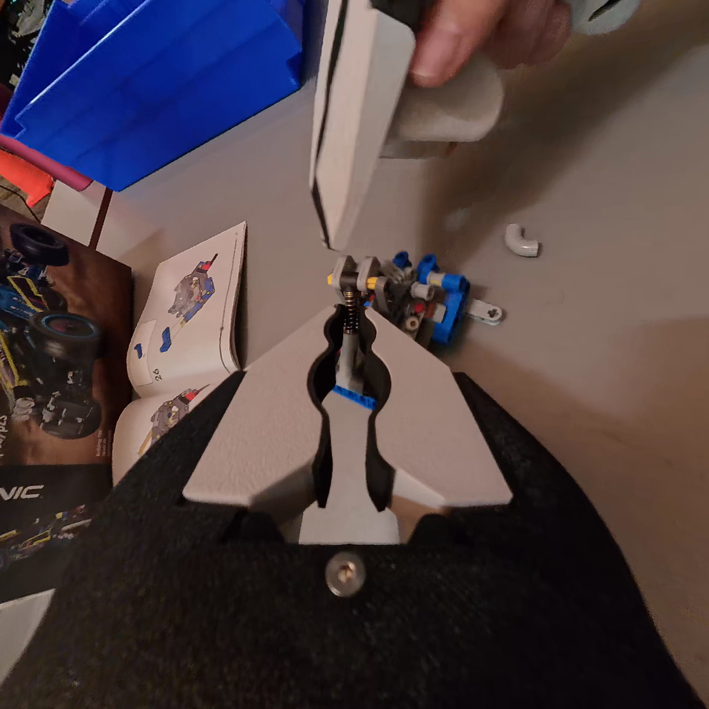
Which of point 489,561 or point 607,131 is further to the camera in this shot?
point 607,131

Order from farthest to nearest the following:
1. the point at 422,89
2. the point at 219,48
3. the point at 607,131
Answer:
the point at 219,48, the point at 607,131, the point at 422,89

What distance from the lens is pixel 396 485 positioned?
7.0 centimetres

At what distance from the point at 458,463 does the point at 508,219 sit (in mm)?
154

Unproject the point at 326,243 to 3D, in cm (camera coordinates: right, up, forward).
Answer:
(-1.1, 4.4, 12.9)

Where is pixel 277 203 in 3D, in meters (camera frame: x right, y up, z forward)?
(-0.062, 0.122, 0.262)

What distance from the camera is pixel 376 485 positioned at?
7.8cm

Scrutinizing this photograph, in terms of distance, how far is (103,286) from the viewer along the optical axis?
0.286 meters

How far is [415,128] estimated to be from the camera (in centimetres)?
10.9

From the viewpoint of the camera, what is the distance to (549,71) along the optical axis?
0.190 m

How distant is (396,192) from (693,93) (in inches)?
5.72

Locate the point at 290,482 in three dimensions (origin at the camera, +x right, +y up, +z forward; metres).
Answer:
(-0.013, -0.026, 0.068)

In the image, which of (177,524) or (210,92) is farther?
(210,92)

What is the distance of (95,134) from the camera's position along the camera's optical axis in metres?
0.314

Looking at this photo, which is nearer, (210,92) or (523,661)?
(523,661)

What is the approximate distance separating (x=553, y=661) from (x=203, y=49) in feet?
1.226

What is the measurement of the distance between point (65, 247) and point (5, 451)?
16.7 centimetres

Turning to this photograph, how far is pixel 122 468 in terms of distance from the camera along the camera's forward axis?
0.231 m

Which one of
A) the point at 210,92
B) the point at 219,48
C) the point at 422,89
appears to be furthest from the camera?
the point at 210,92

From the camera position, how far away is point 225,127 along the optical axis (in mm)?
319

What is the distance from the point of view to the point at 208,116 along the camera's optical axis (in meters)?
0.306

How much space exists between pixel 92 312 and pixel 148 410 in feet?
0.340

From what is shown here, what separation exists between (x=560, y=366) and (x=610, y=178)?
97mm
